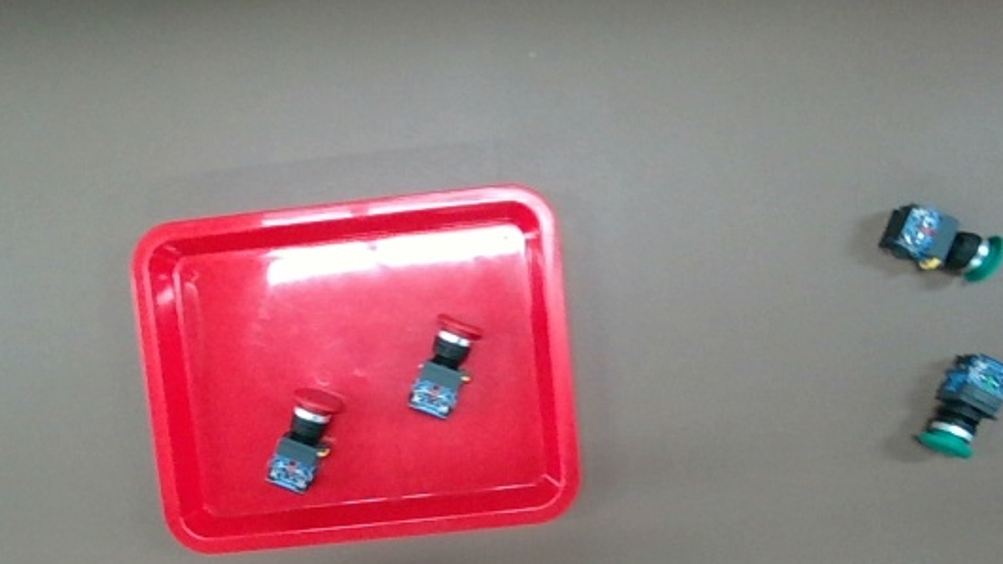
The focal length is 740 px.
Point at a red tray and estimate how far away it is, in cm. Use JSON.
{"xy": [260, 305], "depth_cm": 59.9}
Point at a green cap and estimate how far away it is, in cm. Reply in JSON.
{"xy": [990, 264], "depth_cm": 56.5}
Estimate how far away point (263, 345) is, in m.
0.602
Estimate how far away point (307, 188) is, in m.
0.590
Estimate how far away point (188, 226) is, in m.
0.571
